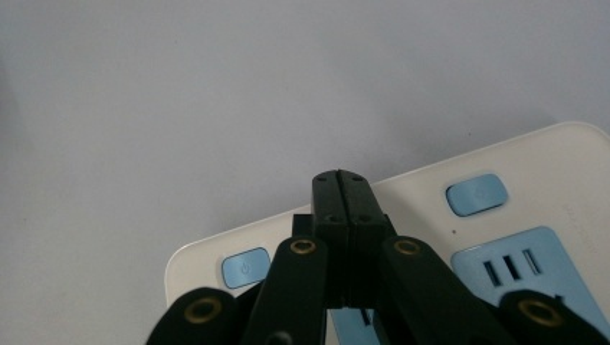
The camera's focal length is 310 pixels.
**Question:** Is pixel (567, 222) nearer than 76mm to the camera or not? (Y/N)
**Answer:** N

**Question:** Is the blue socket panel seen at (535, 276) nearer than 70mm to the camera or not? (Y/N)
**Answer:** N

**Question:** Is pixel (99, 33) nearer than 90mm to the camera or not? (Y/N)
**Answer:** N

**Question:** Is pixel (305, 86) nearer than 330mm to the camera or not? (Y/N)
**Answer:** Y

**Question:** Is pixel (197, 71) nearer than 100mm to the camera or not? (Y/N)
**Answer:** N

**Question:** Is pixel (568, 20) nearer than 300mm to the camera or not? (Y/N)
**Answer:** Y

